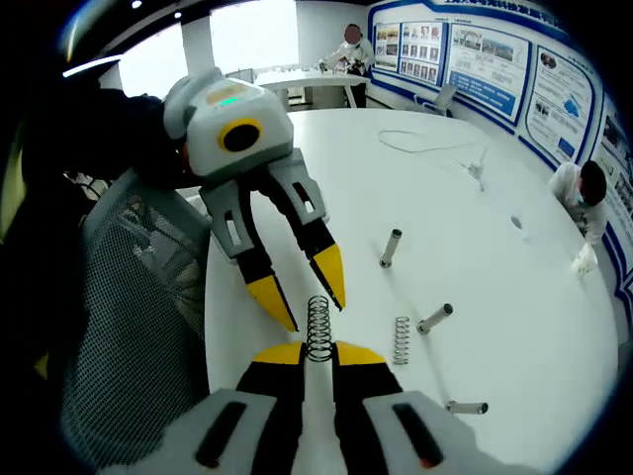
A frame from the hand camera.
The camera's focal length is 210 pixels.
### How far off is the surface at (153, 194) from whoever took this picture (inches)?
about 8.2 in

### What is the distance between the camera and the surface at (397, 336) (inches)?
about 7.7 in

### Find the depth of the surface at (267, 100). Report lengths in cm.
about 9.5 cm

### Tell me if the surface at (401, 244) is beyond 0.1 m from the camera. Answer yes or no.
yes

